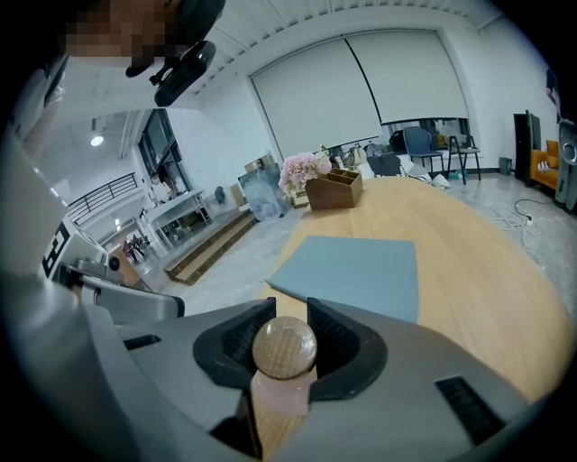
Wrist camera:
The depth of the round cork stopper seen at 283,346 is 6.9 cm.
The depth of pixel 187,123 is 225.2 cm.
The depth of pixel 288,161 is 39.9 cm.
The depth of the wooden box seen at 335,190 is 41.2 cm.
